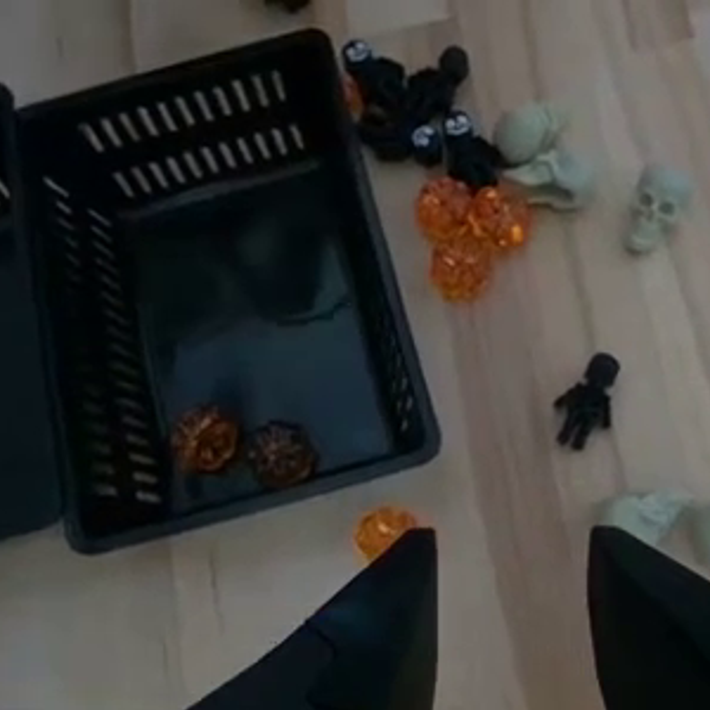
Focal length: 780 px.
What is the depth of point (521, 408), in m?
0.281
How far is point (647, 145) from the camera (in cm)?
30.3
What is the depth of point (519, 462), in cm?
27.6
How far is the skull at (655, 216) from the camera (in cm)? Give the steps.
True size ~ 3.2 cm
Opposite edges: (644, 251), (671, 168)
Size in the image = sqrt((671 - 644)**2 + (251 - 168)**2) = 87 px
Distance from the camera = focal length * true size / size in the image = 780 * 3.2 / 87 = 28.7 cm
